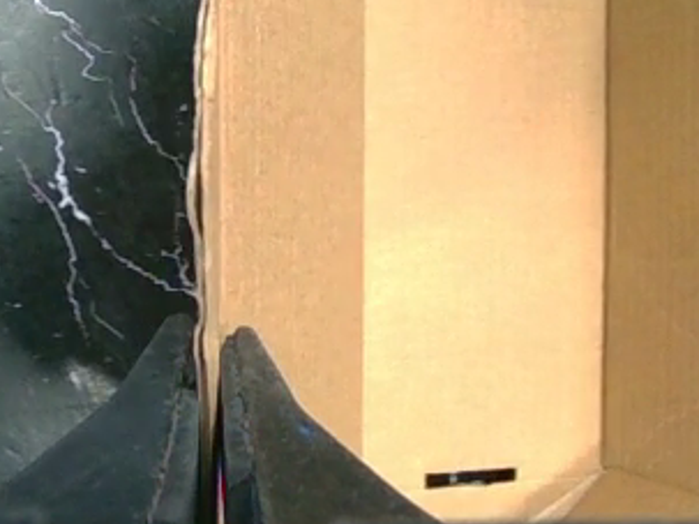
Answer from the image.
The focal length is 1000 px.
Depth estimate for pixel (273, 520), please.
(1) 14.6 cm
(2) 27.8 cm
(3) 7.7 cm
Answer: (3)
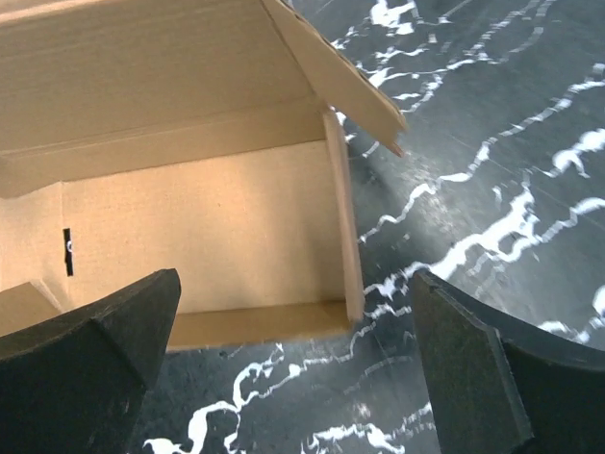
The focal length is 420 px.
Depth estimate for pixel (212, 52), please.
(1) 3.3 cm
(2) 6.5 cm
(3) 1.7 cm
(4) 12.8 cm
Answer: (4)
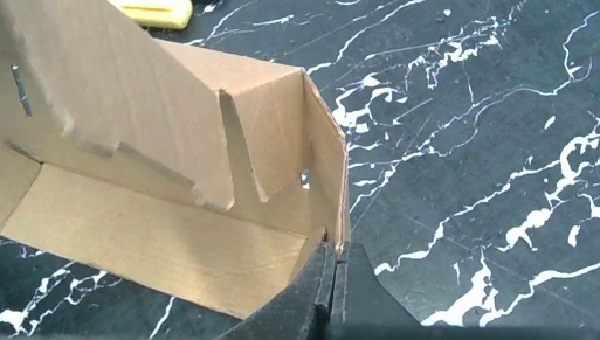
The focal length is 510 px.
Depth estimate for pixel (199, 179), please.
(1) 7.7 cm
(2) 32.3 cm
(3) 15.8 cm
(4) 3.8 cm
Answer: (3)
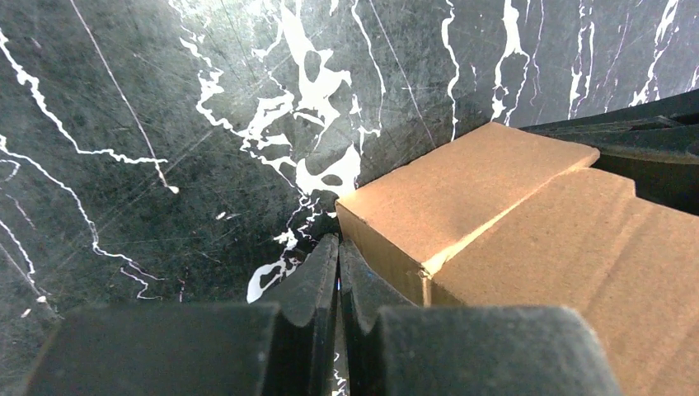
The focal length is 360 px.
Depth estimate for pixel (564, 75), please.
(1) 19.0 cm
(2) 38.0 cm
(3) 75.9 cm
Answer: (1)
